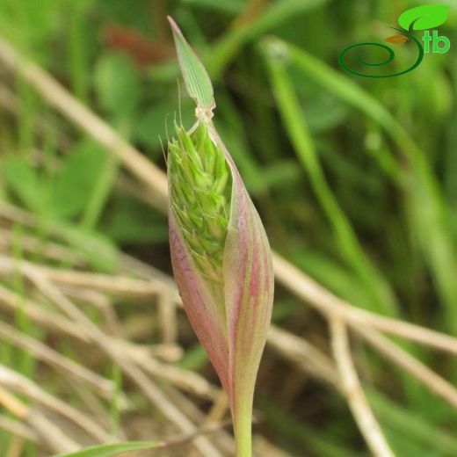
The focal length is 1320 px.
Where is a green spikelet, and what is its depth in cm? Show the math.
Position in the image: (201, 196)
Endpoints: (198, 126), (212, 280)
Apparent size = sqrt((212 - 198)**2 + (280 - 126)**2) = 155 px
Physical size ~ 2.4 cm
Depth = focal length * physical size / apparent size = 1320 * 2.4 / 155 = 20.4 cm
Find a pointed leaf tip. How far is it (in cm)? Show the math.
Position in the image: (192, 71)
Endpoints: (169, 16), (209, 110)
Apparent size = sqrt((209 - 169)**2 + (110 - 16)**2) = 102 px
Physical size ~ 1.6 cm
Depth = focal length * physical size / apparent size = 1320 * 1.6 / 102 = 20.7 cm
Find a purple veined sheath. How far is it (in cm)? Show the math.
Position in the image: (217, 250)
Endpoints: (171, 21), (249, 453)
Apparent size = sqrt((249 - 171)**2 + (453 - 21)**2) = 439 px
Physical size ~ 7.0 cm
Depth = focal length * physical size / apparent size = 1320 * 7.0 / 439 = 21.0 cm
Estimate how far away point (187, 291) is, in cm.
21.5
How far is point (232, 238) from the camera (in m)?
0.21
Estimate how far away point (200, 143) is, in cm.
20.1
